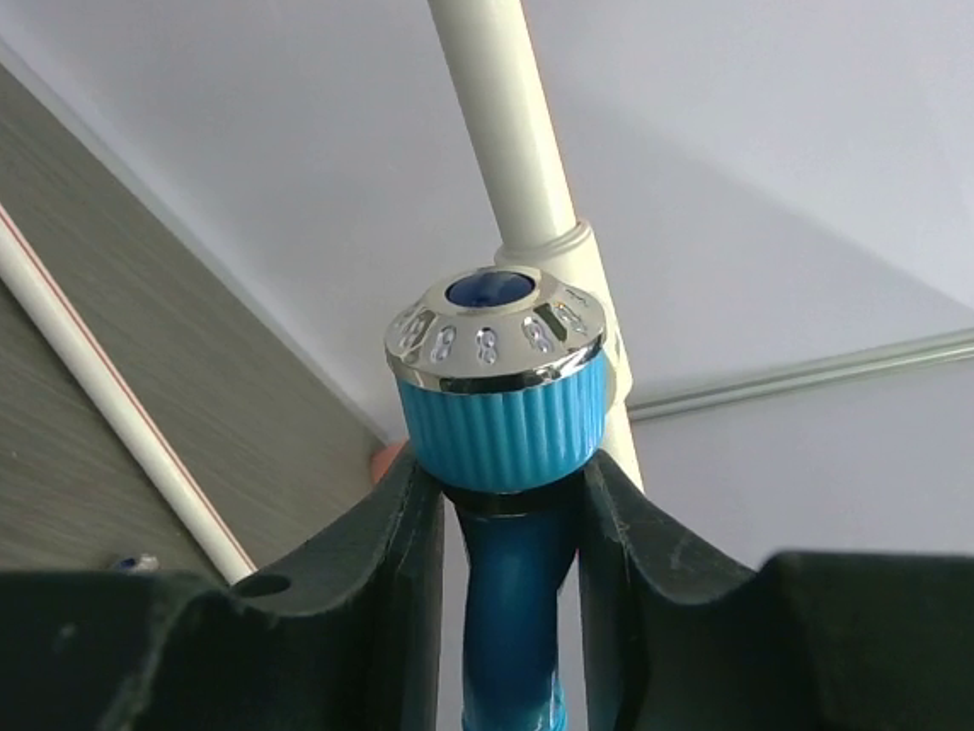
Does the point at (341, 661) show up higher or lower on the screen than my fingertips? lower
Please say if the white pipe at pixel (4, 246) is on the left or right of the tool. left
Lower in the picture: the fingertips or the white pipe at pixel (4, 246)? the fingertips
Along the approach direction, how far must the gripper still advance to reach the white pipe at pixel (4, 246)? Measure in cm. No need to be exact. 26
